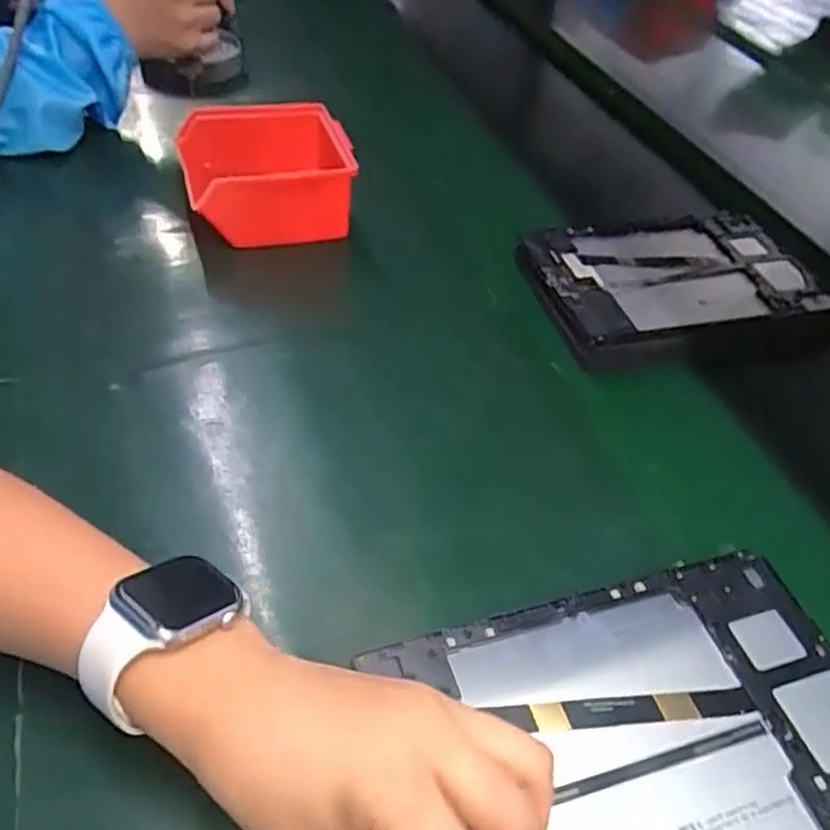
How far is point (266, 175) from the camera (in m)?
0.58
